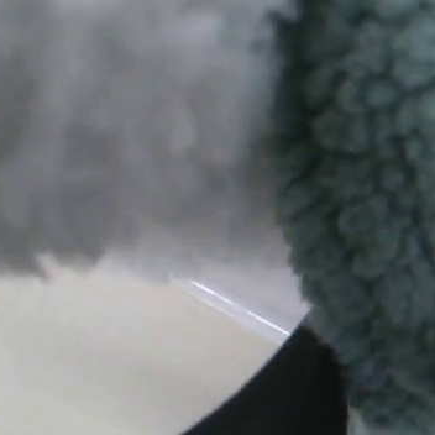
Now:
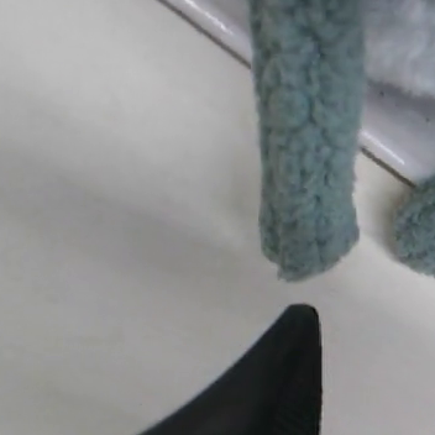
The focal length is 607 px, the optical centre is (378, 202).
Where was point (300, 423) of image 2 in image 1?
on the gripper
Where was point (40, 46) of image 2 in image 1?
out of view
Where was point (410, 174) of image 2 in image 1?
hidden
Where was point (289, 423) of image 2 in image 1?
on the gripper
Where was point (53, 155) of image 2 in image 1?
out of view
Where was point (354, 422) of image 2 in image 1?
out of view
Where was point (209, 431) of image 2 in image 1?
on the gripper
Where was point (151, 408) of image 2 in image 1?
out of view
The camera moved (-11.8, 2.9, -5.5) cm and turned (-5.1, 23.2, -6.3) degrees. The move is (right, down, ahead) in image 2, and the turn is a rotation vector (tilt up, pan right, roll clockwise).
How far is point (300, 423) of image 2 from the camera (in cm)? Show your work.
Match in image 1: it moves with the camera, so can't triangulate
Estimated depth ~ 9.7 cm
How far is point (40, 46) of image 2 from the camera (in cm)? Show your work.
Match in image 1: out of view, so can't triangulate
Estimated depth ~ 18.5 cm
